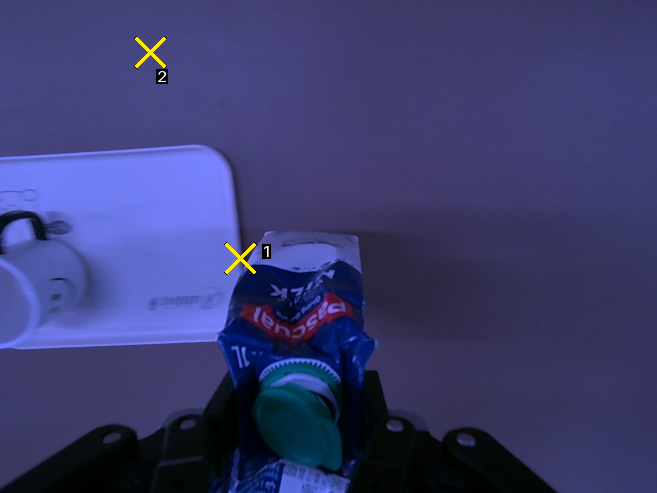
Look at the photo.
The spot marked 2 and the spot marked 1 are 22.4 centimeters apart.
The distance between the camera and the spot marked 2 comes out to 38.9 centimeters.
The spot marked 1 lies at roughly 43.6 centimeters from the camera.
